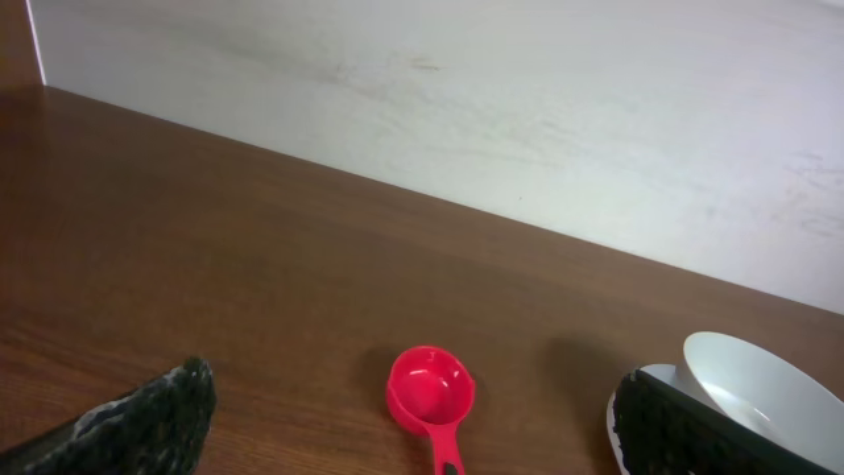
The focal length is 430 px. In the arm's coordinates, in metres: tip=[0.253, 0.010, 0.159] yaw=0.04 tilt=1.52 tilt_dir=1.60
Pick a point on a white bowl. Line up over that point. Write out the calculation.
White bowl: pixel (731, 375)
Spot straight below the gripper: below the picture
Gap right in the picture: about 0.280 m
Gap up in the picture: about 0.174 m
Picture right, in the arm's axes = (cos(yaw), sin(yaw)) = (cos(0.04), sin(0.04)) = (0.999, 0.040)
Picture up, in the arm's axes = (-sin(yaw), cos(yaw)) = (-0.040, 0.999)
Move = gap right * picture right + gap up * picture up = 0.280 * (0.999, 0.040) + 0.174 * (-0.040, 0.999) = (0.273, 0.185) m
Goal = tip + move = (0.253, 0.010) + (0.273, 0.185) = (0.526, 0.195) m
Length of the move = sqrt(0.273^2 + 0.185^2) = 0.330 m
Lined up before moving (within 0.02 m)? 0.330 >= 0.02, so no
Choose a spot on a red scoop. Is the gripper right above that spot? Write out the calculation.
Red scoop: pixel (429, 384)
Spot straight below the gripper: below the picture
Gap right in the picture: about 0.046 m
Gap up in the picture: about 0.153 m
Picture right, in the arm's axes = (cos(yaw), sin(yaw)) = (cos(0.04), sin(0.04)) = (0.999, 0.040)
Picture up, in the arm's axes = (-sin(yaw), cos(yaw)) = (-0.040, 0.999)
Move = gap right * picture right + gap up * picture up = 0.046 * (0.999, 0.040) + 0.153 * (-0.040, 0.999) = (0.040, 0.155) m
Goal = tip + move = (0.253, 0.010) + (0.040, 0.155) = (0.293, 0.165) m
Length of the move = sqrt(0.040^2 + 0.155^2) = 0.160 m
Lined up (within 0.02 m)? 0.160 >= 0.02, so no
